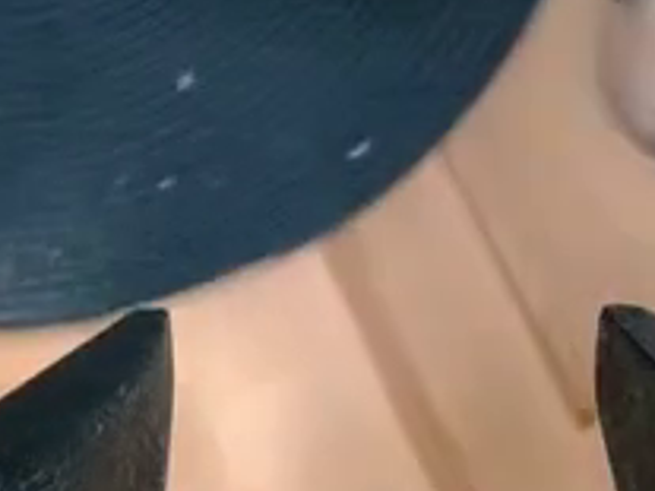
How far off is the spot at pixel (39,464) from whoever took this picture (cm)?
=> 7.2 centimeters
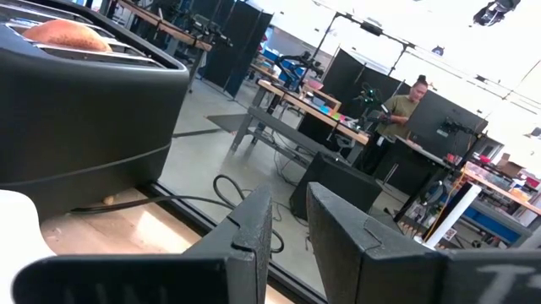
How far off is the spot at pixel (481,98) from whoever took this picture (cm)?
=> 356.1 centimeters
